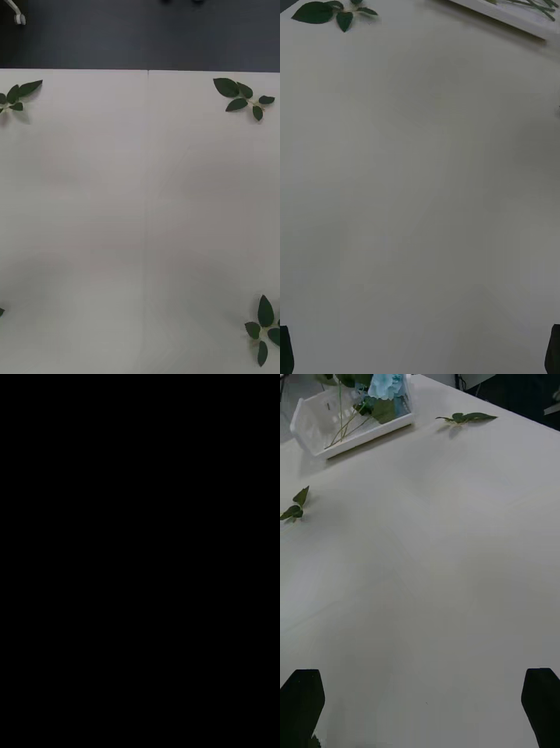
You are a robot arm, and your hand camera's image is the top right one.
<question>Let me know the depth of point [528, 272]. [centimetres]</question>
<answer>37.5 cm.</answer>
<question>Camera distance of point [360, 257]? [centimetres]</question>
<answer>34.5 cm.</answer>
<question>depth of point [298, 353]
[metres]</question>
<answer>0.286 m.</answer>
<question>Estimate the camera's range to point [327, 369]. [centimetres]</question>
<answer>28.4 cm.</answer>
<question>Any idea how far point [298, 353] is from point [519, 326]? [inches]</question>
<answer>9.6 in.</answer>
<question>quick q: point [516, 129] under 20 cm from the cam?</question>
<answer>No.</answer>
